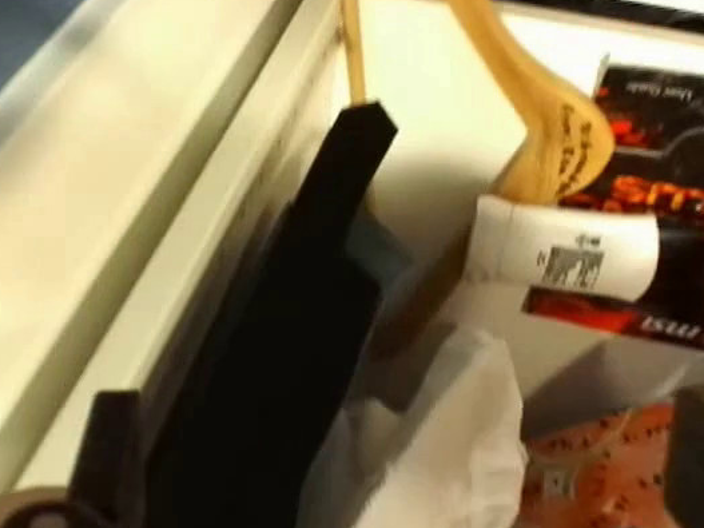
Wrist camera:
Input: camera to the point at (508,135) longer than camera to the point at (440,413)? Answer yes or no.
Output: Yes
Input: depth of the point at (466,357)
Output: 55.9 centimeters
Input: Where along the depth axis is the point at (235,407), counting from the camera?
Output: 40.8 centimeters
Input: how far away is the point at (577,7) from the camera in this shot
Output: 62.5 centimeters
